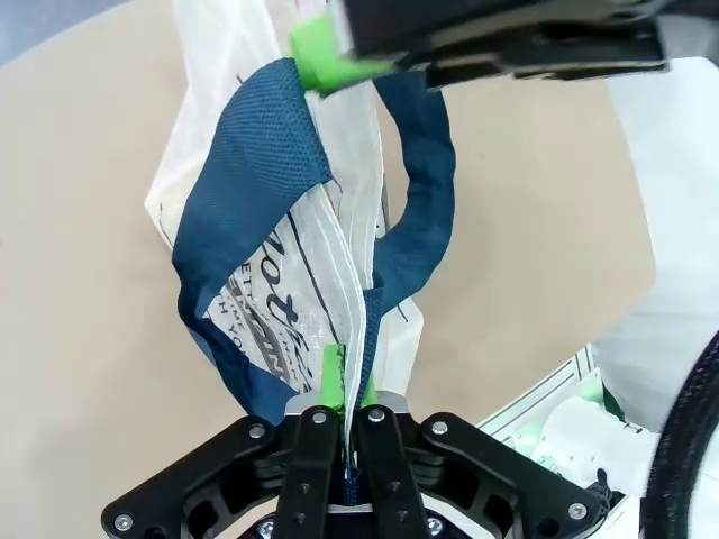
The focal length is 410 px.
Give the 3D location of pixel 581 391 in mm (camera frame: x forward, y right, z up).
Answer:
(696, 437, -229)

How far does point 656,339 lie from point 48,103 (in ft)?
5.729

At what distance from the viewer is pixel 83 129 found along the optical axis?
0.312 meters

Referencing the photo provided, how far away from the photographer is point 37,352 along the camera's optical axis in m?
0.308

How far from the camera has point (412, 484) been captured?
3.29 inches

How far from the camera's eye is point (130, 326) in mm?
338

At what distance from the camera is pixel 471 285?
1.440 ft

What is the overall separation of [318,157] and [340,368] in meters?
0.067

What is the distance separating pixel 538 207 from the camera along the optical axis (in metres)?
0.464

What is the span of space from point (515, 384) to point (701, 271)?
100.2 centimetres

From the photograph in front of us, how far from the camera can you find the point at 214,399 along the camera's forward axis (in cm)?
36.4

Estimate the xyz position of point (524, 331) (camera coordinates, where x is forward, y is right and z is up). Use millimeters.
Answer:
(466, 202, -70)

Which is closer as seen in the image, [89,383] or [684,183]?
[89,383]

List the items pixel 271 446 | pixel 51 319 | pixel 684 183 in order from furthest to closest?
pixel 684 183 > pixel 51 319 > pixel 271 446

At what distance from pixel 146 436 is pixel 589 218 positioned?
0.597 meters

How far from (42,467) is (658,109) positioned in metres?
1.460

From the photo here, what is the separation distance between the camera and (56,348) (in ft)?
1.032

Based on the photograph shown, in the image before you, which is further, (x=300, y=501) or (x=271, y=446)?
(x=271, y=446)

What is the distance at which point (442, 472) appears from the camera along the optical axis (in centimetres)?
10.1

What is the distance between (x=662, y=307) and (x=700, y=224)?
0.375 meters

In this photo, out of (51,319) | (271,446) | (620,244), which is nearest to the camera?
(271,446)

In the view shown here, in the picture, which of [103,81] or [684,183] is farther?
[684,183]

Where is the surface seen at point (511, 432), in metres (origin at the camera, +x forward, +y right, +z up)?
(0.649, 0.271, -0.280)
